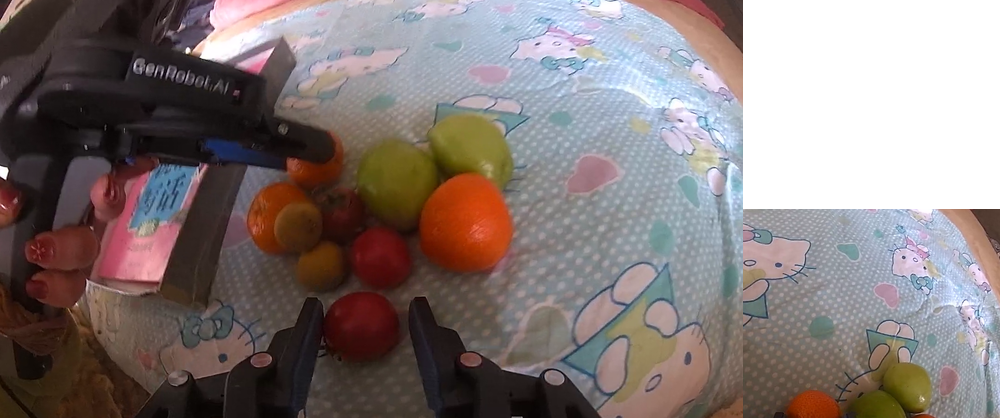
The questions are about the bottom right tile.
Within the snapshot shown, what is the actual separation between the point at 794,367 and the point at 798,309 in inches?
1.80

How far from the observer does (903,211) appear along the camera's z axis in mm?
372

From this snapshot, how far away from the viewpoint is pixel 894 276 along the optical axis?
24.7cm

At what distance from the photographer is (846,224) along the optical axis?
24.6cm

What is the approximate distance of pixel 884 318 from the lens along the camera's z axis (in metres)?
0.206

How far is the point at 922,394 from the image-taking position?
0.530 ft

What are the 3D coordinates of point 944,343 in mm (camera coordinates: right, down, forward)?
(91, 32, 244)

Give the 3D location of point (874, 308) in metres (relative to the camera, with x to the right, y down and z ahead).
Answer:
(0.003, -0.004, 0.202)

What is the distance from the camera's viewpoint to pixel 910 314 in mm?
231

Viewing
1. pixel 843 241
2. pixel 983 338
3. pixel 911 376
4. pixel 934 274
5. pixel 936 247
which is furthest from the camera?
pixel 936 247

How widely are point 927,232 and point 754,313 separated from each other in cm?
35.7

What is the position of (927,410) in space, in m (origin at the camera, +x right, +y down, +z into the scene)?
(0.061, 0.092, 0.188)

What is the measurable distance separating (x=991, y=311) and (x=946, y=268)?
0.517 feet

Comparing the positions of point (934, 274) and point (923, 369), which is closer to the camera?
point (923, 369)

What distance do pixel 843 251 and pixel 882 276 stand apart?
50 mm

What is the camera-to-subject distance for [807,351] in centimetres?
14.3

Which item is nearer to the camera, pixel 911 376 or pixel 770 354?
pixel 770 354

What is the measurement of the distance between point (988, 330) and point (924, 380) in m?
0.274

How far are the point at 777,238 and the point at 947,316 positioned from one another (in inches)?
8.92

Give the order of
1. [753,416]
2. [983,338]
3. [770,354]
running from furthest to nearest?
[983,338] > [770,354] > [753,416]

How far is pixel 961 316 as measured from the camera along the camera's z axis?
0.312 meters

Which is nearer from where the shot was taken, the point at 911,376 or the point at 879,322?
the point at 911,376

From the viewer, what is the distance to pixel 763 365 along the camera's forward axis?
0.119m
